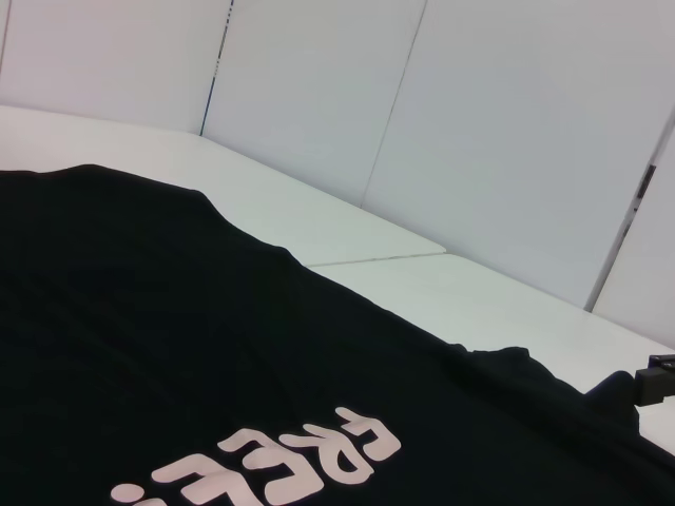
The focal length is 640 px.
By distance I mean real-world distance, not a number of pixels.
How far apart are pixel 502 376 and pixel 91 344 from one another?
0.950 ft

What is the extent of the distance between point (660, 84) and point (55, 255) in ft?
2.344

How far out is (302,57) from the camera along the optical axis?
1087 millimetres

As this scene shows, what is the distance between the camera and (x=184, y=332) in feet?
1.399

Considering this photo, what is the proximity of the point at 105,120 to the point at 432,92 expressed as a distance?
533 mm

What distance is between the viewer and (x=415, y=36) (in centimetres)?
97.1

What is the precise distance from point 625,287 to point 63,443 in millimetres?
731

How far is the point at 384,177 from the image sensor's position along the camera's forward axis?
1018 mm

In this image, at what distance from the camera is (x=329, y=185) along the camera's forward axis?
3.531ft

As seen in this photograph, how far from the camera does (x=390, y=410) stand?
0.410 metres

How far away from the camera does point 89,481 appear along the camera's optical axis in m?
0.267

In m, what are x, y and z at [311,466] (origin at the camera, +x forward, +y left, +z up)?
(0.326, 0.009, -0.106)

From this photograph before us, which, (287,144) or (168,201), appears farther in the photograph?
(287,144)

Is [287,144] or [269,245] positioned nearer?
[269,245]

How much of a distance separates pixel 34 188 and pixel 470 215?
1.915 feet

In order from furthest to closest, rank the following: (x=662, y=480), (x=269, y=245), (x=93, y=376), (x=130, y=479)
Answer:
(x=269, y=245)
(x=662, y=480)
(x=93, y=376)
(x=130, y=479)

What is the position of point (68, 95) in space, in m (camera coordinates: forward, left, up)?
(1.001, 0.404, 0.250)

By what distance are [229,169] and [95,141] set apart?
20.1 centimetres

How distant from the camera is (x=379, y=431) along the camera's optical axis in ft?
1.252

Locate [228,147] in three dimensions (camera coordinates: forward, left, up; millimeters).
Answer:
(1194, 189, 204)

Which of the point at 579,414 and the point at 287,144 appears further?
the point at 287,144

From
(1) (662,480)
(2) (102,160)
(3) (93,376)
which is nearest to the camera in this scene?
(3) (93,376)

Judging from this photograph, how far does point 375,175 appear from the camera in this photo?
3.367 ft
